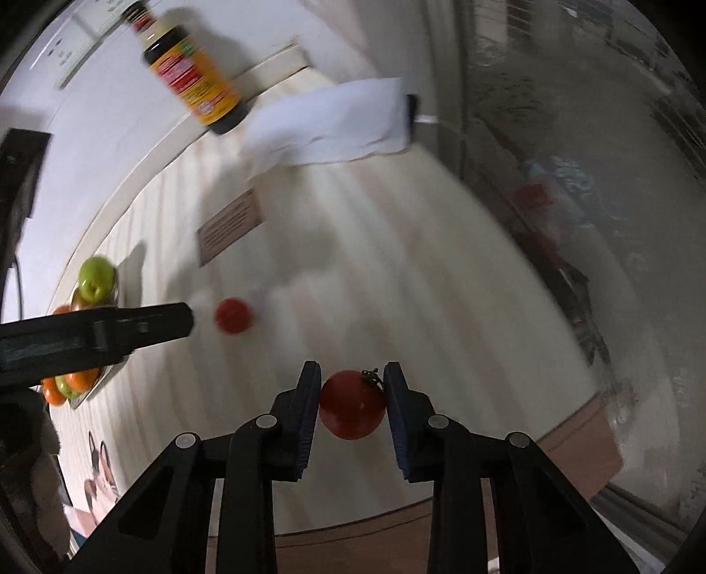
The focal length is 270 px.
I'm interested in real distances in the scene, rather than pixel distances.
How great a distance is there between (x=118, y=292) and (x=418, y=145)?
33.8 centimetres

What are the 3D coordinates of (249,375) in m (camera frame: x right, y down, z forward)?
(-0.065, 0.048, 0.159)

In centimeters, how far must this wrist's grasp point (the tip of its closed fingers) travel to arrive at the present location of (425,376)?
3.6

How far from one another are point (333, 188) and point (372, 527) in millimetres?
218

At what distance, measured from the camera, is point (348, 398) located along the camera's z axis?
0.337 ft

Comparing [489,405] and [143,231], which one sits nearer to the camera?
[489,405]

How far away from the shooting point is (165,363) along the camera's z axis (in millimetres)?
185

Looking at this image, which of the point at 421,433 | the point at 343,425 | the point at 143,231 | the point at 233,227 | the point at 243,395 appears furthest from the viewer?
the point at 143,231

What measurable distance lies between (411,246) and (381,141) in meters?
0.086

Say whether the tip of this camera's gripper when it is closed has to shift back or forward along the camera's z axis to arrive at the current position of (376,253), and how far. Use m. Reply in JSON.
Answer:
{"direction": "forward", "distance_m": 0.029}

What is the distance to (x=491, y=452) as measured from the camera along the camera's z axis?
0.065 meters

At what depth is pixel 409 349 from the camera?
0.138m

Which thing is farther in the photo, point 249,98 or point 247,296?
point 249,98

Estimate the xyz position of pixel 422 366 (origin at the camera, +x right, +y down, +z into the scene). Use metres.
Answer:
(0.036, 0.034, 0.133)

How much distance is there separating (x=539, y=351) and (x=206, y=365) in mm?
211

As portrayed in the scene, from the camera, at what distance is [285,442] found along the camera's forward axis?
73mm

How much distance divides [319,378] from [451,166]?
0.512 feet

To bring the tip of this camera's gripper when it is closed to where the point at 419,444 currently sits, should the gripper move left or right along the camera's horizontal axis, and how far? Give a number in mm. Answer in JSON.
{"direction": "right", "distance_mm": 19}

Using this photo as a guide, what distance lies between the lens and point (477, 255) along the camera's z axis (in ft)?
0.461

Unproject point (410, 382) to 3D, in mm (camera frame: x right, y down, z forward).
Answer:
(30, 42, 133)

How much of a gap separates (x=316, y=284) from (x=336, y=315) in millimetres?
24

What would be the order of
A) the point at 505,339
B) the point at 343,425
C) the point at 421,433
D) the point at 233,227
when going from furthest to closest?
the point at 233,227 → the point at 505,339 → the point at 343,425 → the point at 421,433

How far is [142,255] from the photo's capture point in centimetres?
24.3

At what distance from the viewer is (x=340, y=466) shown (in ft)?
0.423

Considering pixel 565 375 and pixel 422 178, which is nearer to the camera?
pixel 565 375

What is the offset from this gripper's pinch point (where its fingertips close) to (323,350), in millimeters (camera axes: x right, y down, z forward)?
(-17, -8, 21)

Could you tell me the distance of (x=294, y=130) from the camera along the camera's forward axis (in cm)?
18.9
